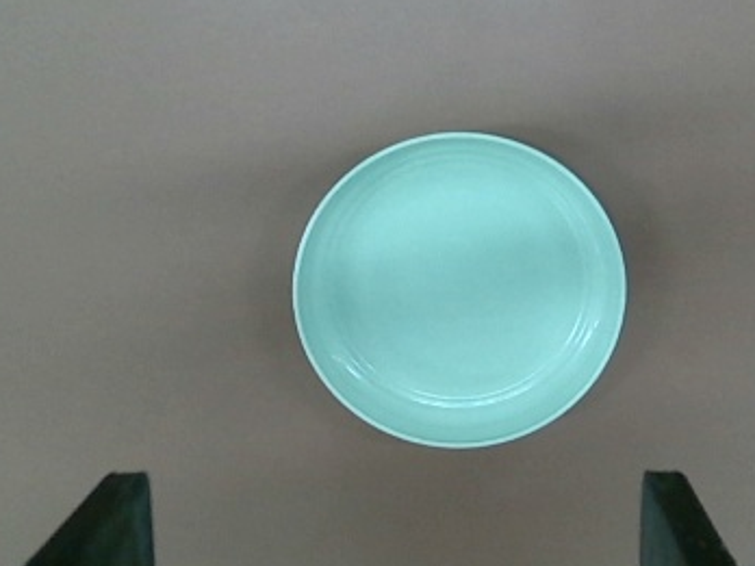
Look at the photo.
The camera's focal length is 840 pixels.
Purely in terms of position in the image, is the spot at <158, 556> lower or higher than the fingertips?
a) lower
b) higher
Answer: a) lower
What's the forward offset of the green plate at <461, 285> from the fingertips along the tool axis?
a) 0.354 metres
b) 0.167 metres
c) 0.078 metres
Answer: a) 0.354 metres
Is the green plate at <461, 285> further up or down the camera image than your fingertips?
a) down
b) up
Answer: b) up
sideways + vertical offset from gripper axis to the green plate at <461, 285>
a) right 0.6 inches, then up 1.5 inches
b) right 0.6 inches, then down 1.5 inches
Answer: b) right 0.6 inches, then down 1.5 inches
